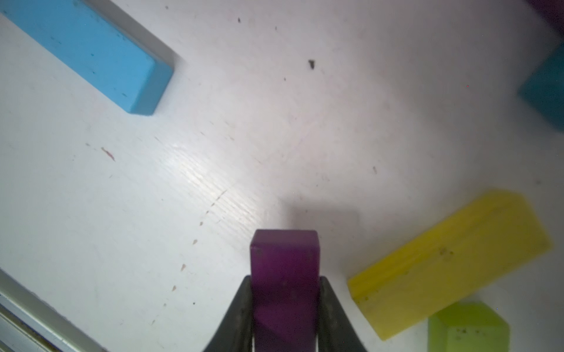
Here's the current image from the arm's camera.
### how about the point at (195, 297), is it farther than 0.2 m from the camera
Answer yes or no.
no

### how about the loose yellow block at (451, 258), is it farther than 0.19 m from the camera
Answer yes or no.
no

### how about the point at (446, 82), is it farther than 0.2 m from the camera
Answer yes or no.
no

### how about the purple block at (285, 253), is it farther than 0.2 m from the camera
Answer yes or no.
no

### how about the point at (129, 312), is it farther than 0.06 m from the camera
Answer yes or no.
yes

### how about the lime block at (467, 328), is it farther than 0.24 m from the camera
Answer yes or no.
no

